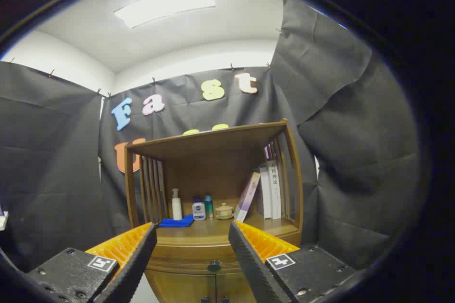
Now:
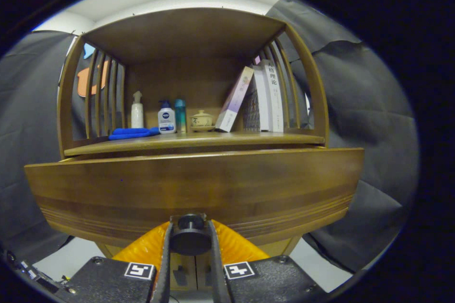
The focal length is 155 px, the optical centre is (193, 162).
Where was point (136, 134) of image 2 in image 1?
[179, 225]
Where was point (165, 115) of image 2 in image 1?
[198, 208]
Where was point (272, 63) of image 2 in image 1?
[275, 163]
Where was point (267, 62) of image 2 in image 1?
[271, 163]
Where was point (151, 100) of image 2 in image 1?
[186, 191]
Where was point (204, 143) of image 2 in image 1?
[222, 246]
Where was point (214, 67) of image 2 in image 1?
[232, 162]
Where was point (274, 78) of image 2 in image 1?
[275, 178]
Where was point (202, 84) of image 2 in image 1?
[224, 178]
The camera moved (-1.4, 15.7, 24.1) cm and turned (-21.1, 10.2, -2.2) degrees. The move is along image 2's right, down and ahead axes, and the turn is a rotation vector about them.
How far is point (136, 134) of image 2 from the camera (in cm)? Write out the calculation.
Same point in image 1: (179, 225)
Lens distortion: too large to triangulate
Depth ≈ 42.2 cm
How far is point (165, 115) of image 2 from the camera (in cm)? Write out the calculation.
Same point in image 1: (198, 208)
Lens distortion: too large to triangulate
Depth ≈ 50.6 cm
